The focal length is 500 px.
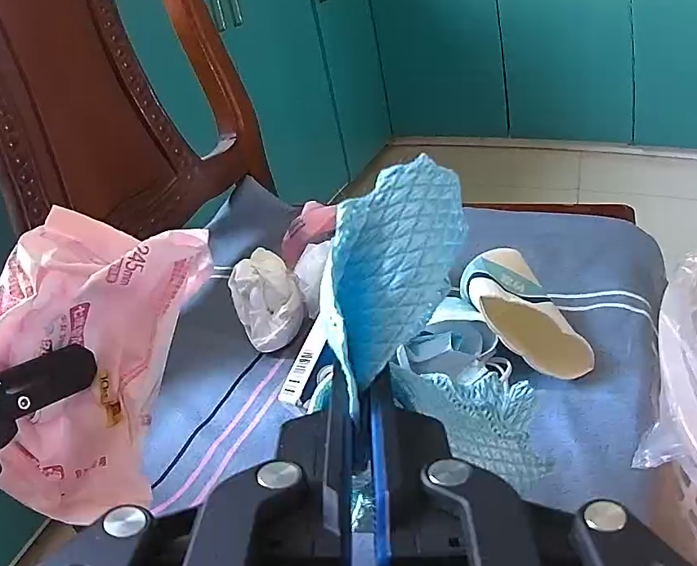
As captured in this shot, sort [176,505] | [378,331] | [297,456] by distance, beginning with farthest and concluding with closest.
[176,505]
[378,331]
[297,456]

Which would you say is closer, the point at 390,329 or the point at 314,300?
the point at 390,329

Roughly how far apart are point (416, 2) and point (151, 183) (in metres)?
1.32

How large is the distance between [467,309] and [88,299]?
210mm

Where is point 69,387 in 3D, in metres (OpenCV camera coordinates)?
(-0.103, 0.040, 0.164)

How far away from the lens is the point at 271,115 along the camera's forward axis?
44.15 inches

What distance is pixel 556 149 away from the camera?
1519 millimetres

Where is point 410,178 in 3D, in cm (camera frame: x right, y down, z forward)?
(1.5, -2.5, 11.6)

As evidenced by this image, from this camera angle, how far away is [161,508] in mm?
267

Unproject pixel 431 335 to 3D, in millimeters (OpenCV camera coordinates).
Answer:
(48, 31, 289)

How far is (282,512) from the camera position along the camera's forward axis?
0.246 ft

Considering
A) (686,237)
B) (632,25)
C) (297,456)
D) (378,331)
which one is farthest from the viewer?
(632,25)

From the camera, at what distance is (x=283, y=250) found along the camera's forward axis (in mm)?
441

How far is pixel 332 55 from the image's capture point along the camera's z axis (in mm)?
1313

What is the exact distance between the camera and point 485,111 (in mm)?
1543

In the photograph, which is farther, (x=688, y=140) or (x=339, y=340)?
(x=688, y=140)

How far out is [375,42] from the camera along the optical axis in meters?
1.53

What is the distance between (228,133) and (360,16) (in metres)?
1.14

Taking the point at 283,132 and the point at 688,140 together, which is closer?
the point at 283,132

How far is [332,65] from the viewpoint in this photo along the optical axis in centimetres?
132.1

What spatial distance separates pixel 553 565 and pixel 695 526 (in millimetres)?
231

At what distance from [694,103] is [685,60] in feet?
0.46

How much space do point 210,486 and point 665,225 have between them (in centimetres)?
123.6
